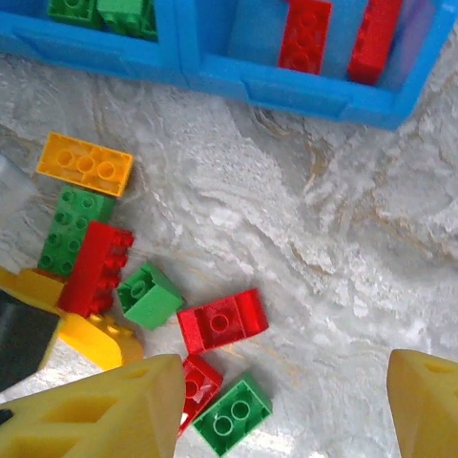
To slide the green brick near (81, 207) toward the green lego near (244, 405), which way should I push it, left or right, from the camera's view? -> right
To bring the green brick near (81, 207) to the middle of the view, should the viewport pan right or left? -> left
